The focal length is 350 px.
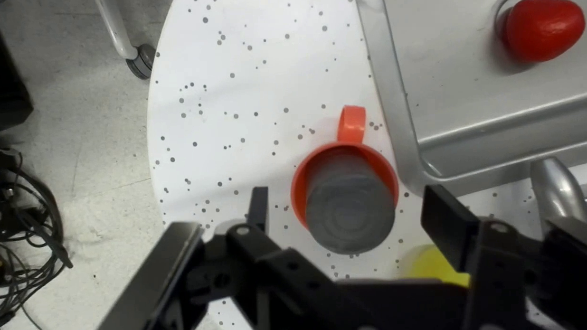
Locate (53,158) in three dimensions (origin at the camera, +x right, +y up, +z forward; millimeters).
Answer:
(-583, 15, 844)

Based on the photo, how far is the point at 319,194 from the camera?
165 millimetres

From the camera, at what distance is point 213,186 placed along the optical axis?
234 millimetres

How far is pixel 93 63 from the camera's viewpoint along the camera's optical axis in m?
0.788

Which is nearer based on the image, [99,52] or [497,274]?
[497,274]

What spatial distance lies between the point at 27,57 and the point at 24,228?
401 mm

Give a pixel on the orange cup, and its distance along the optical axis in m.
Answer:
[298,193], 0.192 m

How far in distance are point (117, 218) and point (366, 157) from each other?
847 mm

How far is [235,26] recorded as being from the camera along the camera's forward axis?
0.688ft

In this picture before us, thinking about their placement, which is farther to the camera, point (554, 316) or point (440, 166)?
point (440, 166)

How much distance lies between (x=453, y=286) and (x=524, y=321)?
0.023 metres

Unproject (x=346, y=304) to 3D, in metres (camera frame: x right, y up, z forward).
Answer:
(0.012, -0.030, 0.076)

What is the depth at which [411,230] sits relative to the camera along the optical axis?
235 mm

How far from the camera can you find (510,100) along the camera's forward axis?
0.889ft

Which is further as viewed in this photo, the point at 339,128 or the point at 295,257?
the point at 339,128

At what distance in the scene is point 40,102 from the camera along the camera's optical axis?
2.677ft

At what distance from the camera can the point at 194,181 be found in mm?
234

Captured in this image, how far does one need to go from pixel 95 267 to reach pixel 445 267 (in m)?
0.943
